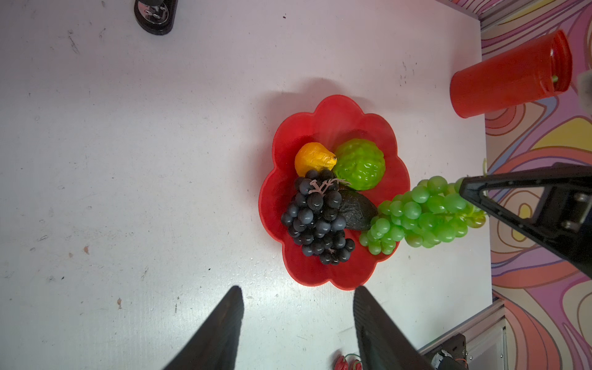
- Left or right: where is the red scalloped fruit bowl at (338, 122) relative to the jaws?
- right
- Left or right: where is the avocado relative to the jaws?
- right
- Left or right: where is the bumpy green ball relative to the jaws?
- right
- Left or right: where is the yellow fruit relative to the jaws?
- right
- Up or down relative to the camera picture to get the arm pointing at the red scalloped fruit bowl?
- up
